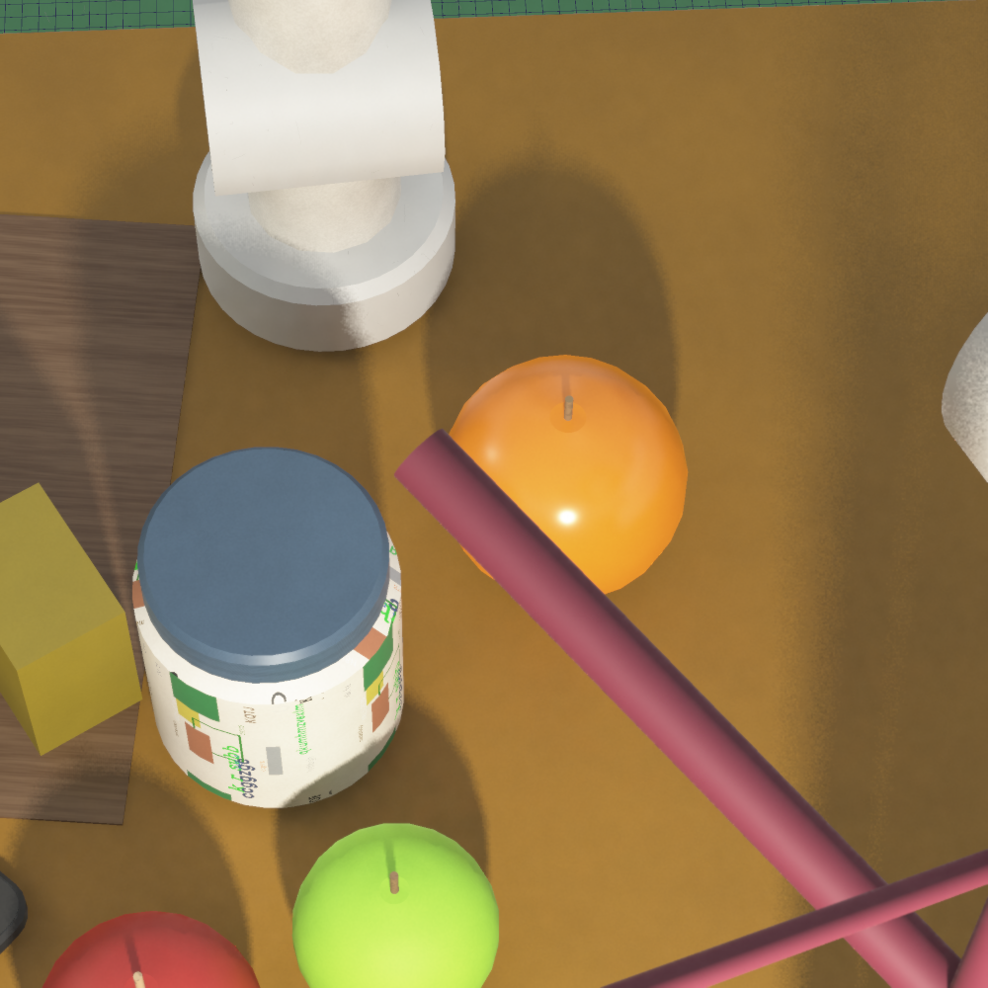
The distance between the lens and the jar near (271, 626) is 793 millimetres.
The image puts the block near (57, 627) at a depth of 834 millimetres.
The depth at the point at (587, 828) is 867 millimetres.
